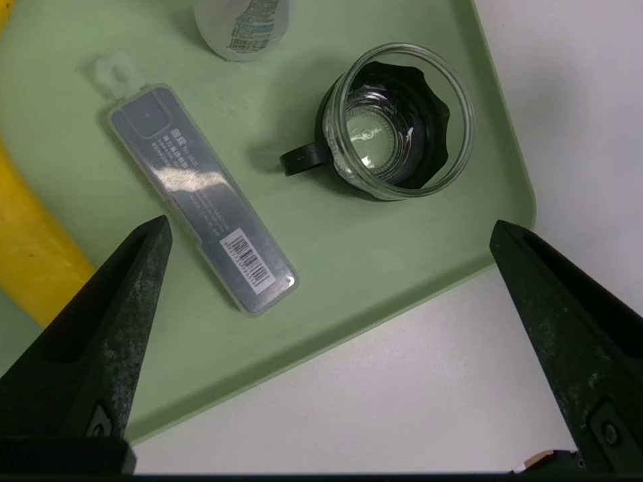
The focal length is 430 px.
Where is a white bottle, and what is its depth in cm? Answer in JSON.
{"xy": [241, 24], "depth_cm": 19.5}
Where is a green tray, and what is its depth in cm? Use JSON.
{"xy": [378, 253], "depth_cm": 26.1}
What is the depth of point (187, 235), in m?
0.22
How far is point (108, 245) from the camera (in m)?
0.22
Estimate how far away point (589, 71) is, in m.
0.31
